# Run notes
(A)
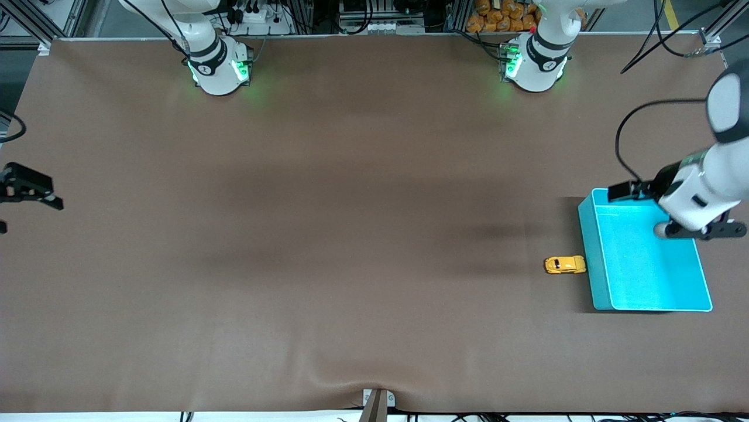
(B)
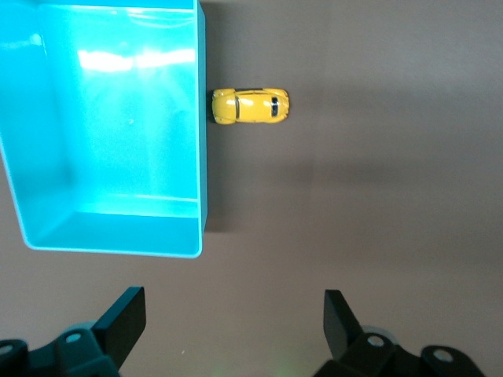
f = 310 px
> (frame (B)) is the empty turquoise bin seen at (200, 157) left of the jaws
yes
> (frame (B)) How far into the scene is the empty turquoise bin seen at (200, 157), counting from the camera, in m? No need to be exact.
0.38
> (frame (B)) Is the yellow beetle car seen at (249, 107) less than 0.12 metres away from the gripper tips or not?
no
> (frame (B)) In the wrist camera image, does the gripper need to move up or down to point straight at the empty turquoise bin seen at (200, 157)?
up
